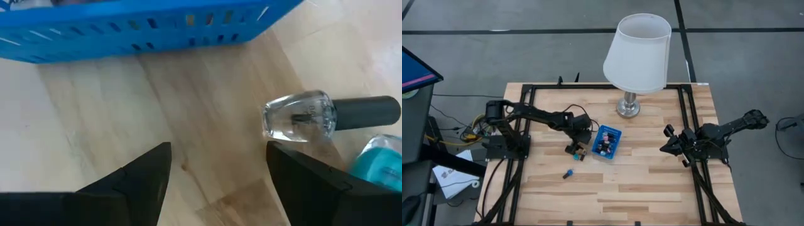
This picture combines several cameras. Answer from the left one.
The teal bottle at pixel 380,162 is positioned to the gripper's right.
